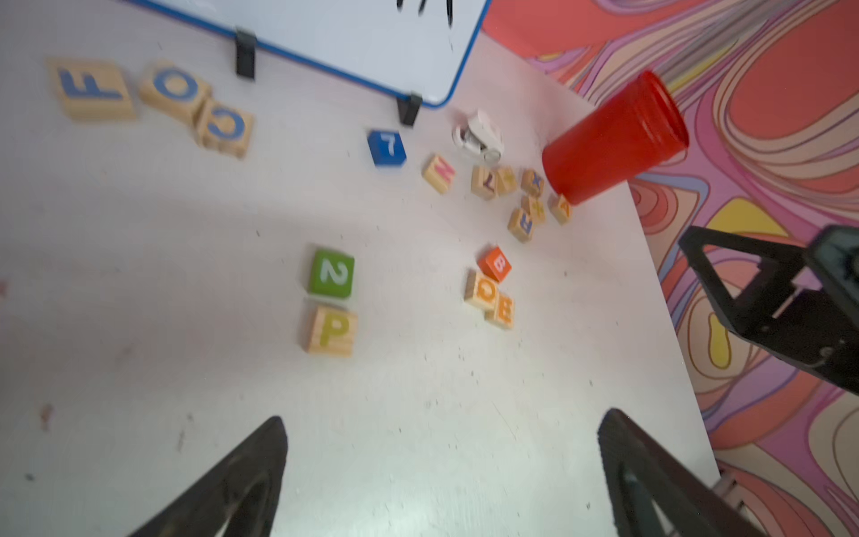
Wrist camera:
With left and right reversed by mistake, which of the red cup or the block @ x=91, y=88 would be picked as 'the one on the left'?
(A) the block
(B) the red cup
B
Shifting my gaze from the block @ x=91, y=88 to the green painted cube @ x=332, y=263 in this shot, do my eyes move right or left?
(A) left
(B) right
B
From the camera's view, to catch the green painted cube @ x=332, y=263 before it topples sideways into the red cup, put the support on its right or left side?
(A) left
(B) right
B
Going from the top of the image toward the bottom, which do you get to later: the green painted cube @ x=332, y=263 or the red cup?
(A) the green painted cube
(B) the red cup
A
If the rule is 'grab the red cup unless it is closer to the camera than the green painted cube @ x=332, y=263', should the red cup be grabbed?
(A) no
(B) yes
B
